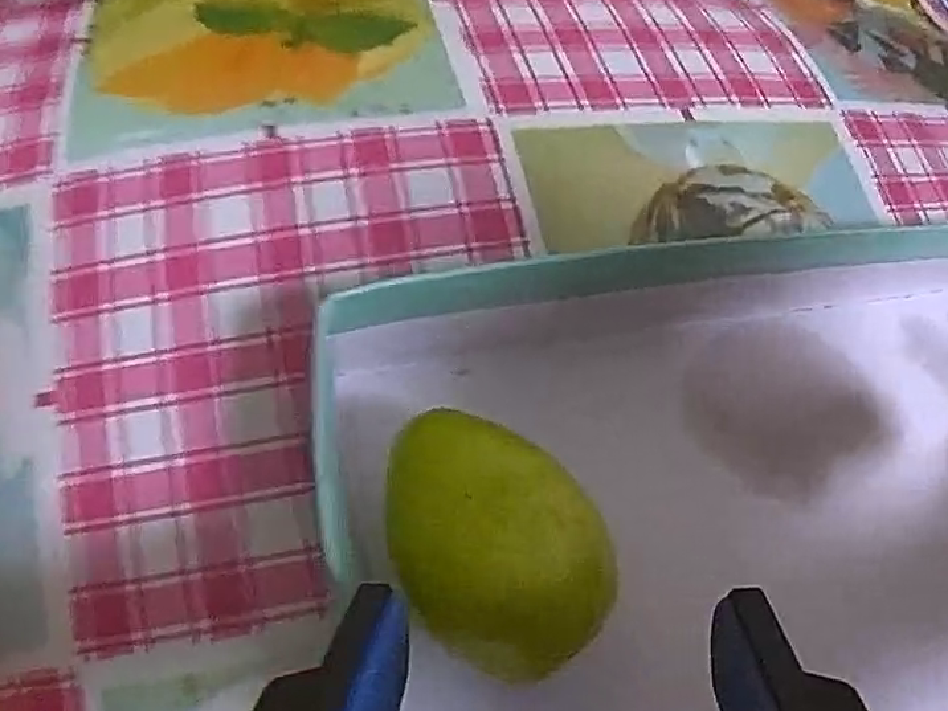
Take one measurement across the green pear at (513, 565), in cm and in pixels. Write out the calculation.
Physical size ≈ 5.2 cm
Endpoints: (393, 445), (589, 641)
Apparent size = √((589 - 393)² + (641 - 445)²) = 277 px
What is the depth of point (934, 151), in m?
0.266
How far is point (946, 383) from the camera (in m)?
0.223
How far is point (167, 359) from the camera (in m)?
0.177
